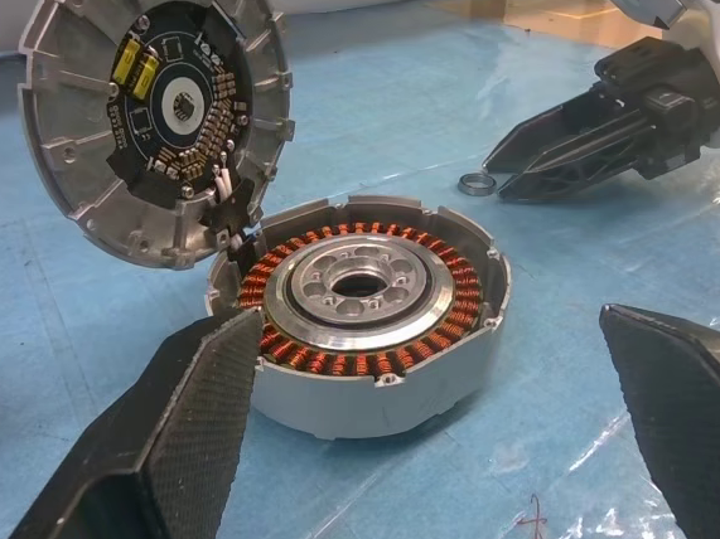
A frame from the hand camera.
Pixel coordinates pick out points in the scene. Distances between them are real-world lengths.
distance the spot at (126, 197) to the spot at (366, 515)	4.1 inches
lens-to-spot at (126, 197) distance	5.2 inches
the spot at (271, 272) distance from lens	6.6 inches
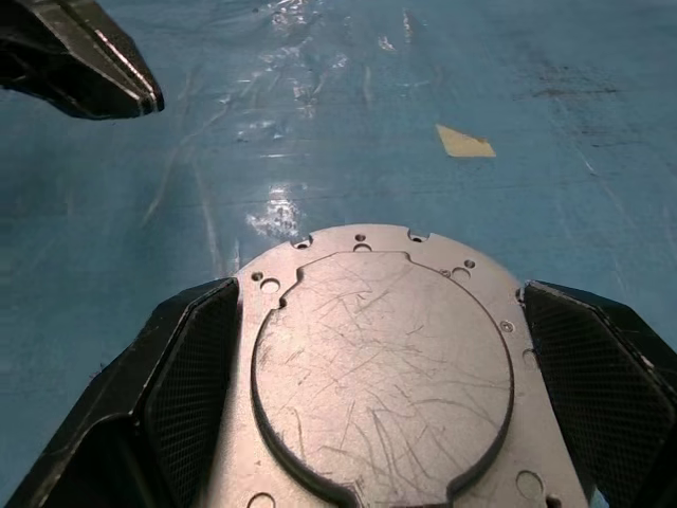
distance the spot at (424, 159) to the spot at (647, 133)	5.3 inches
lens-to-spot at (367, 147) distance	8.4 inches
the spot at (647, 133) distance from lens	9.1 inches
